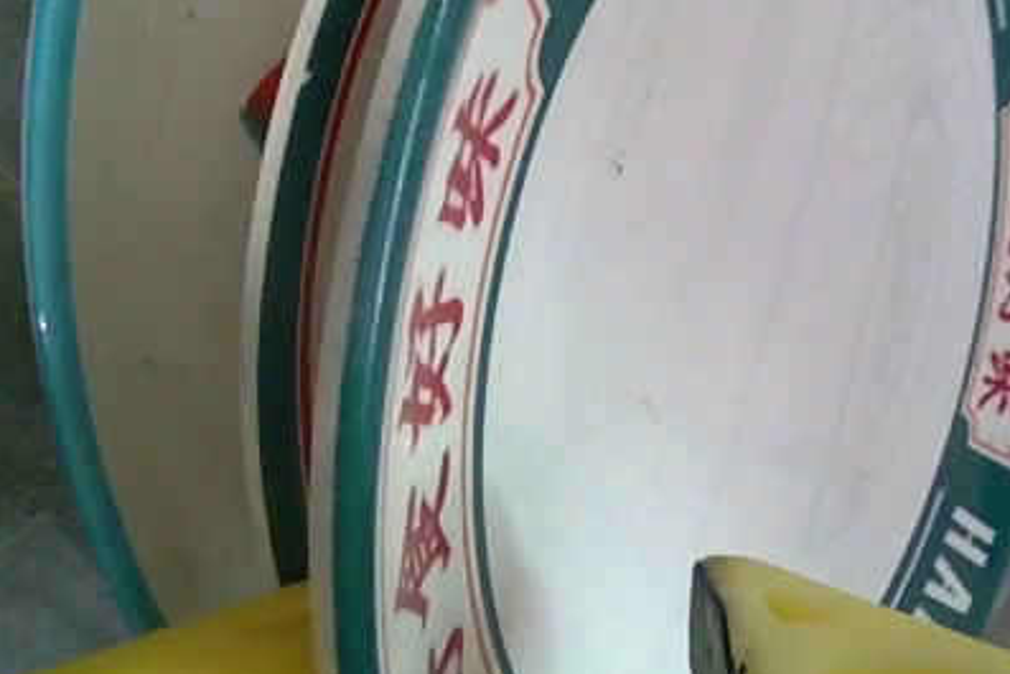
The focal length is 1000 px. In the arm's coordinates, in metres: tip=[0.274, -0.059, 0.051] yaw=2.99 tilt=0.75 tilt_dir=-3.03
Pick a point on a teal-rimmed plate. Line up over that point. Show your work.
Teal-rimmed plate: at (148, 192)
Spot straight below the gripper: (491, 577)
Gap right in the picture: about -0.021 m
Gap up in the picture: about 0.039 m
Picture right, in the arm's axes = (cos(yaw), sin(yaw)) = (cos(2.99), sin(2.99)) = (-0.989, 0.151)
Picture up, in the arm's axes = (-sin(yaw), cos(yaw)) = (-0.151, -0.989)
Move = gap right * picture right + gap up * picture up = -0.021 * (-0.989, 0.151) + 0.039 * (-0.151, -0.989) = (0.015, -0.042) m
New position = tip + move = (0.274, -0.059) + (0.015, -0.042) = (0.289, -0.101) m
Distance to move = sqrt(0.015^2 + (-0.042)^2) = 0.045 m
Lined up to begin with (within 0.02 m)? 0.045 >= 0.02, so no
